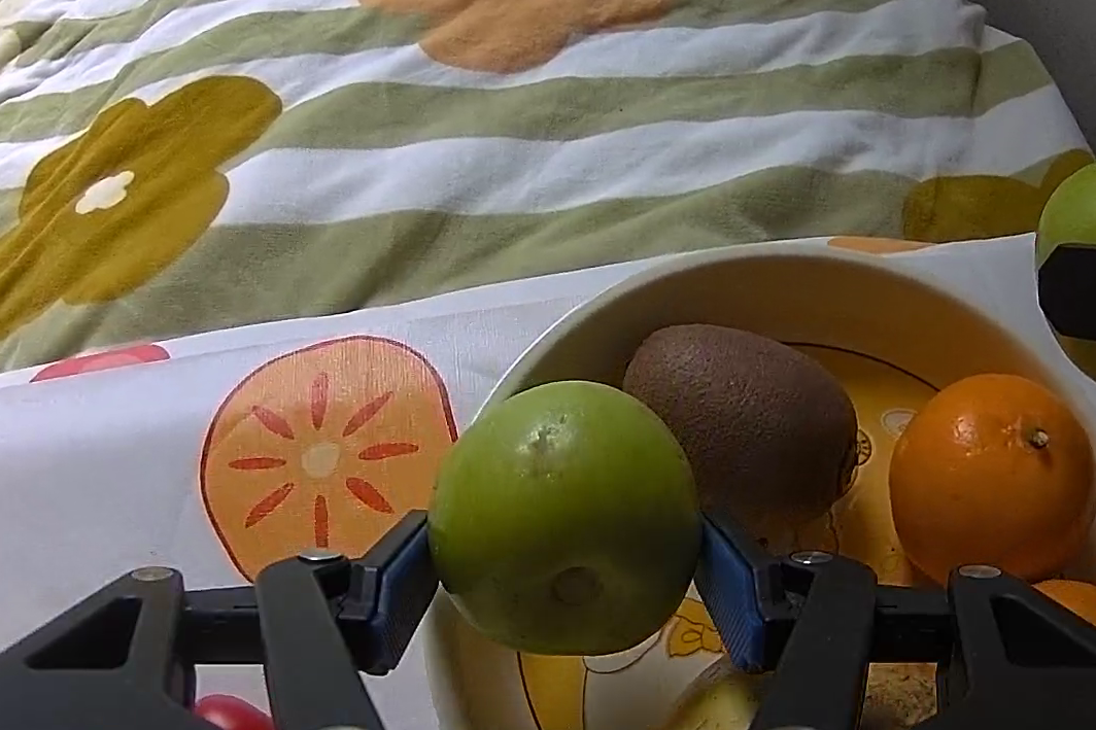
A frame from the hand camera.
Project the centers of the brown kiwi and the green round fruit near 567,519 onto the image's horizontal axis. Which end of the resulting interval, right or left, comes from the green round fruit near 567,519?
Left.
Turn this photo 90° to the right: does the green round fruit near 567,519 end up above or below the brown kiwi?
Above.
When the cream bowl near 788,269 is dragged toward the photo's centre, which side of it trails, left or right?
Right.
